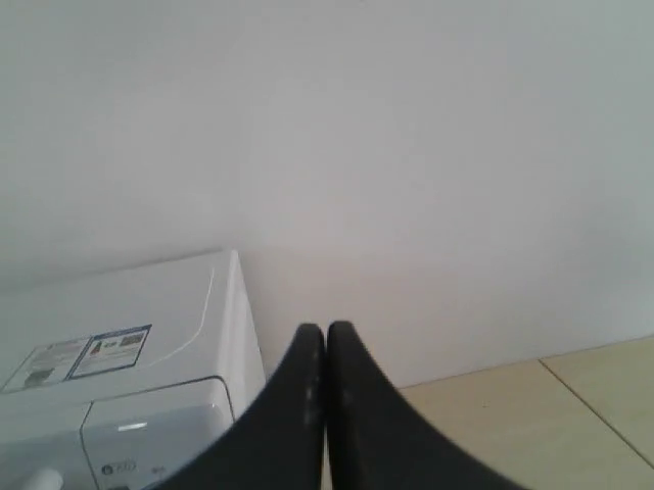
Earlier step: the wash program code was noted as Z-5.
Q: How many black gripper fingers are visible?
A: Two black gripper fingers are visible.
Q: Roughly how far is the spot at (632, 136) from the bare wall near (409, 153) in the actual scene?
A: approx. 28 centimetres
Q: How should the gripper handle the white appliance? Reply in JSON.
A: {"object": "white appliance", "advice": "Do not try to lift it; approach slowly and touch its controls gently."}
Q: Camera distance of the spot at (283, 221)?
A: approx. 59 centimetres
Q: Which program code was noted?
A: Z-5
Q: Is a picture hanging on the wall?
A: No, the wall has nothing hanging on it.
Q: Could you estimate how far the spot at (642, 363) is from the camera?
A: approx. 66 centimetres
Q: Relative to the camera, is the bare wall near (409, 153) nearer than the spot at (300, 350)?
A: no
